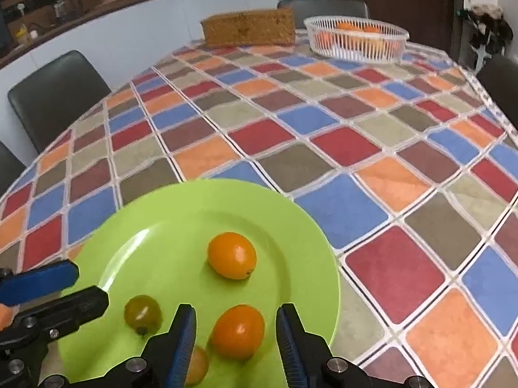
Suppose someone mistakenly exchanged the positions of the greenish tomato at x=142, y=311 and the orange tomato at x=237, y=331. Would the greenish tomato at x=142, y=311 end up on the right or left of the orange tomato at x=237, y=331 from this camera's view?
[A] left [B] right

B

As a diptych made by cutting this image in two, which panel omits the greenish tomato at x=142, y=311, right or left?
[A] right [B] left

A

To move the white basket at x=356, y=37 toward the frame edge it is already nearest, should the wrist yaw right or left?
[A] right [B] left

B

Is a right pan the correct fix for the white basket at x=356, y=37 being off-centre?
[A] no [B] yes

B

